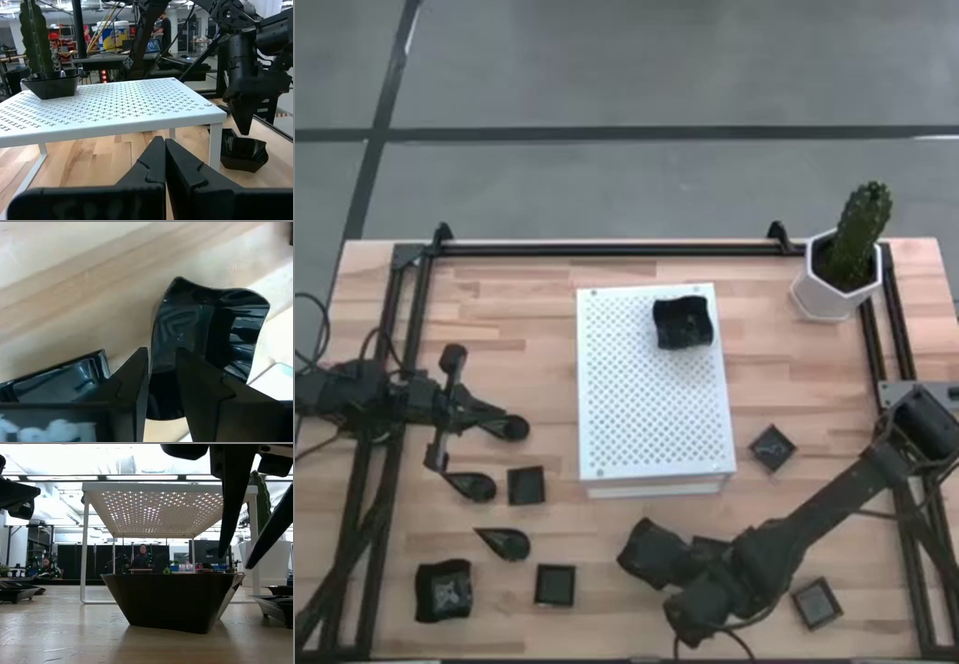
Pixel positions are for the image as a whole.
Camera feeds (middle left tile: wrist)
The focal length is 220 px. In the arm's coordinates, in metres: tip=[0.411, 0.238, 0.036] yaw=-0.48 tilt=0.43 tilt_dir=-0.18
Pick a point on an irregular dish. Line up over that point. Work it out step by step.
Irregular dish: pixel (213, 330)
Where the gripper would land: (138, 336)
Offset right in the picture ≈ 0.046 m
Offset up in the picture ≈ 0.005 m
Picture right, in the arm's axes = (cos(yaw), sin(yaw)) = (cos(-0.48), sin(-0.48)) = (0.887, -0.462)
Picture up, in the arm's axes = (-sin(yaw), cos(yaw)) = (0.462, 0.887)
Move = offset right · picture right + offset up · picture up = 0.046 · (0.887, -0.462) + 0.005 · (0.462, 0.887) = (0.043, -0.017) m
Goal = tip + move = (0.411, 0.238) + (0.043, -0.017) = (0.454, 0.221) m
Length of the move = √(0.043² + (-0.017)²) = 0.046 m
Lined up before moving (within 0.02 m)? 0.046 ≥ 0.02, so no
